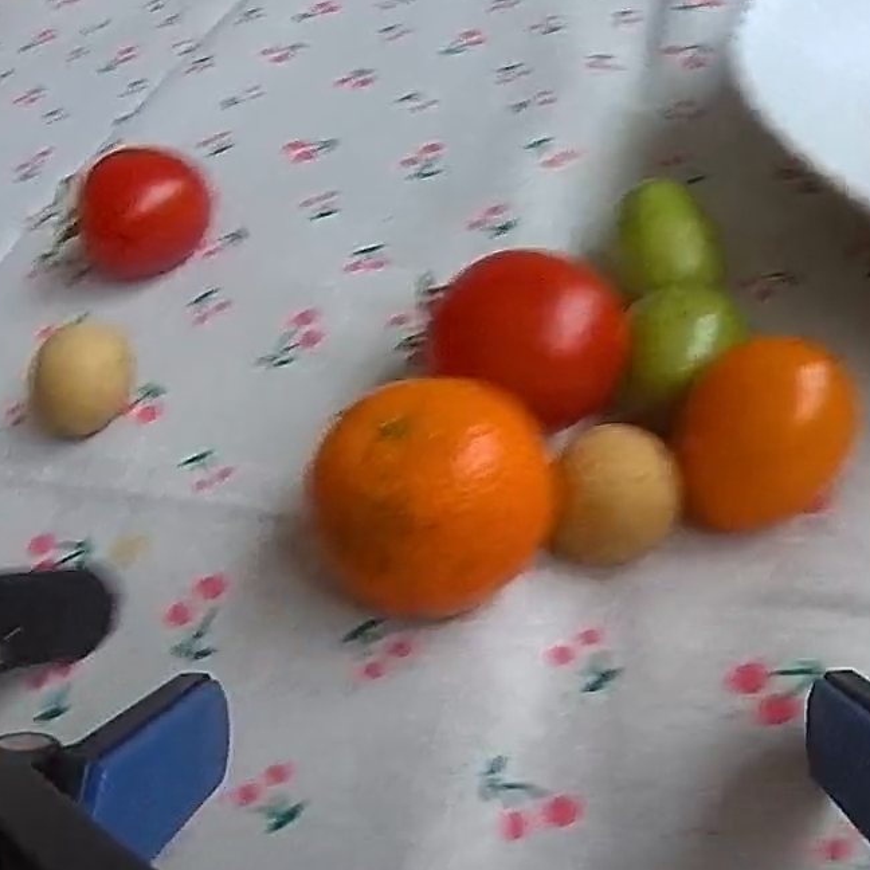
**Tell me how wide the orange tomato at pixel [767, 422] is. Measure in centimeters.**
3.5 cm

